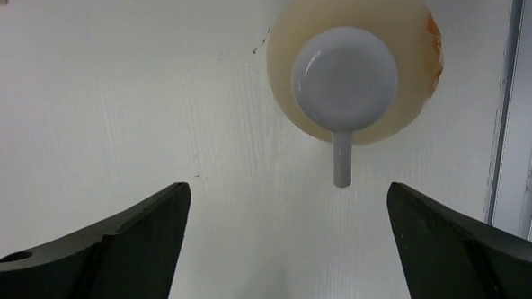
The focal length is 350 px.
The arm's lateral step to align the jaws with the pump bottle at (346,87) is 0.7in right.
